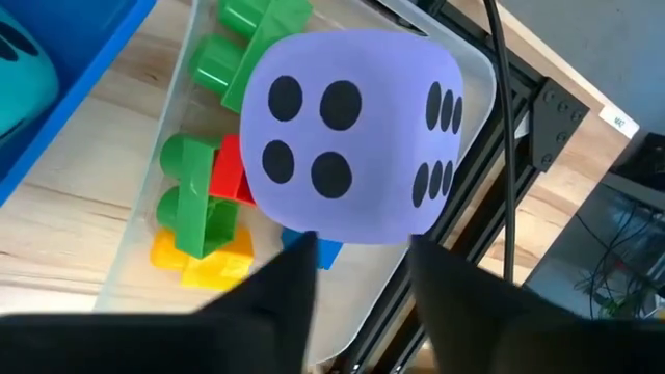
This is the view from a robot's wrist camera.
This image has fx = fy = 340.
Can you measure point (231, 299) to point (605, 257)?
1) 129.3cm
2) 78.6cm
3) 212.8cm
3

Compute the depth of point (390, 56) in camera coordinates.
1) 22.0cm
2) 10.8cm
2

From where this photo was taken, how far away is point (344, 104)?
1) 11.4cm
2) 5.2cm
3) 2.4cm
1

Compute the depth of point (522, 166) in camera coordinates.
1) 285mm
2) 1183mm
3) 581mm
1

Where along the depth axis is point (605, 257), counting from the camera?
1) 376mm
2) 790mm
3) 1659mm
3

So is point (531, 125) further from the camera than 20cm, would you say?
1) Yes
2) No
1

